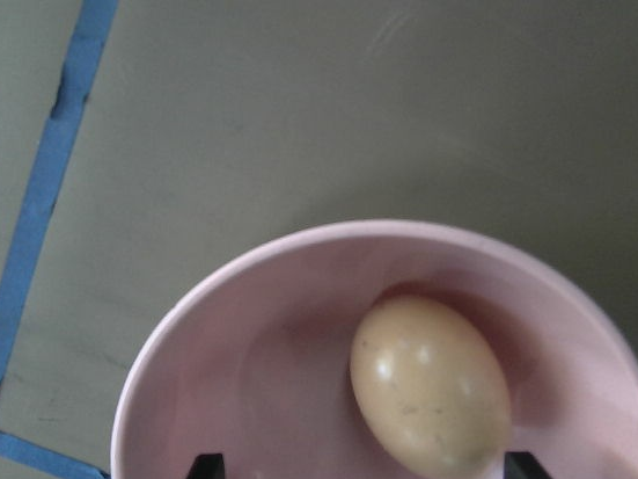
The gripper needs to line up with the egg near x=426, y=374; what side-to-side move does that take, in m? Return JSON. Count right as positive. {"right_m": 0.017}
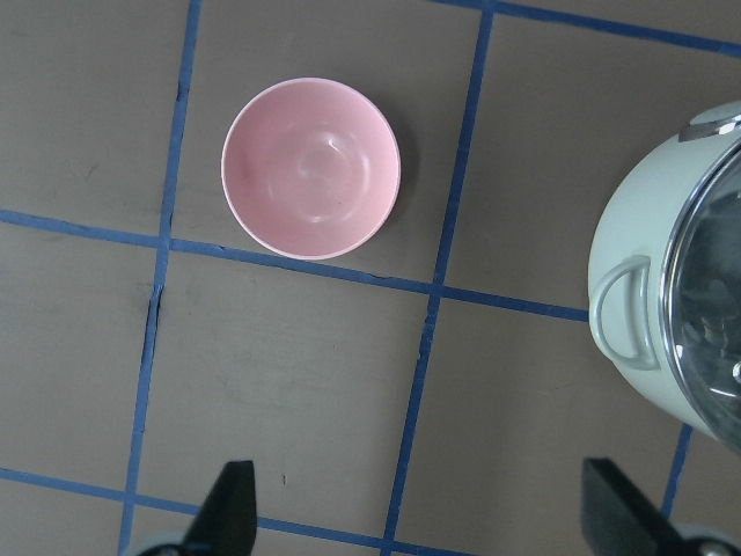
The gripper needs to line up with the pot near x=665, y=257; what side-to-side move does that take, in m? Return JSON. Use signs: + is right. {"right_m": 0.163}
